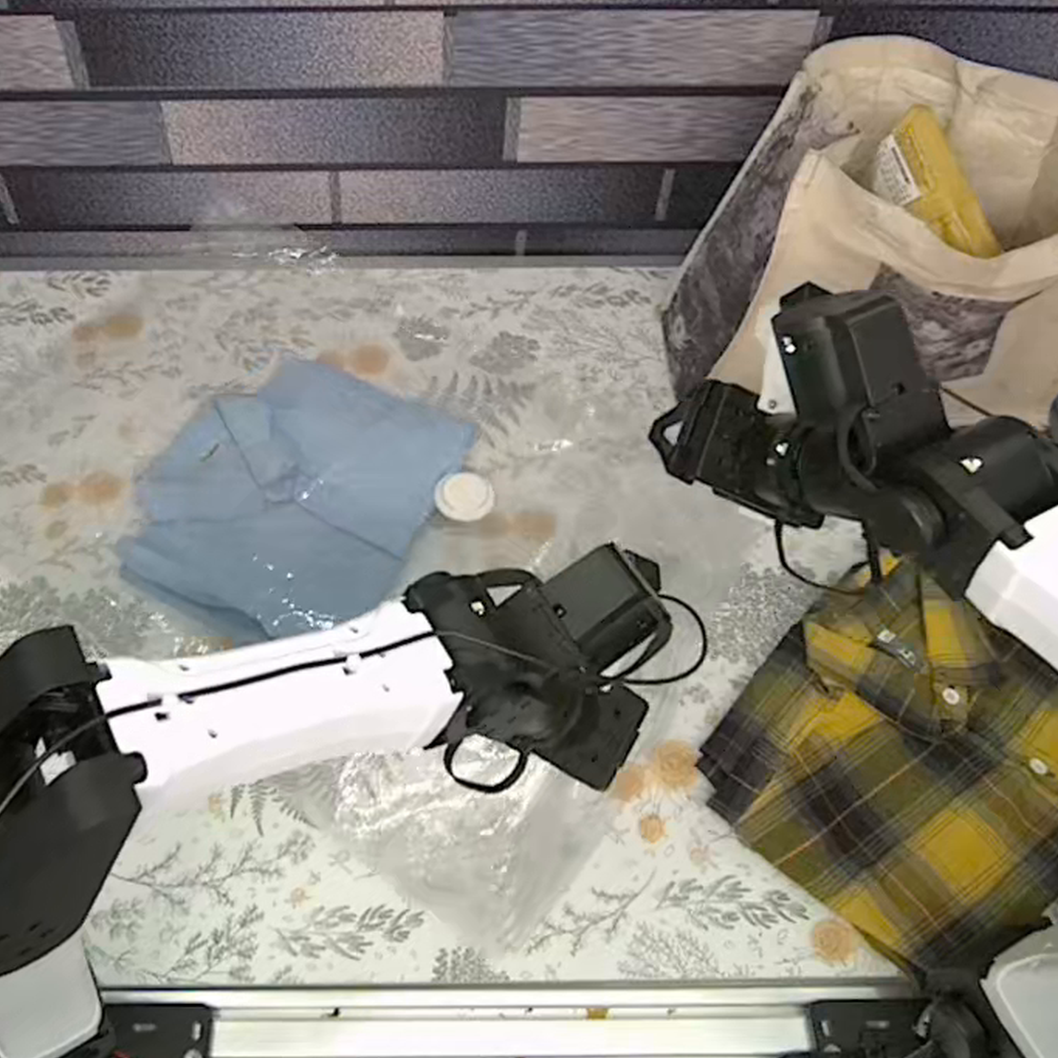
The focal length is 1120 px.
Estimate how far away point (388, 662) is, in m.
0.549
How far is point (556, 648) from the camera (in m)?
0.628
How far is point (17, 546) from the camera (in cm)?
101.4
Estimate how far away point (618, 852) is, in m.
0.847
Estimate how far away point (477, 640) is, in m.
0.589
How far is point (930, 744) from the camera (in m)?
0.837
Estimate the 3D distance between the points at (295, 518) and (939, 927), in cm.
58.3
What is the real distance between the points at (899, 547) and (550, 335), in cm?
64.4
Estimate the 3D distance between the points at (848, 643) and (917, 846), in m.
0.150
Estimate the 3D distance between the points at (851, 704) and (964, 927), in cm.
16.1
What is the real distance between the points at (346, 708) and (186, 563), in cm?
47.2
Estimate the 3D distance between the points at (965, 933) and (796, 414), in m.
0.420
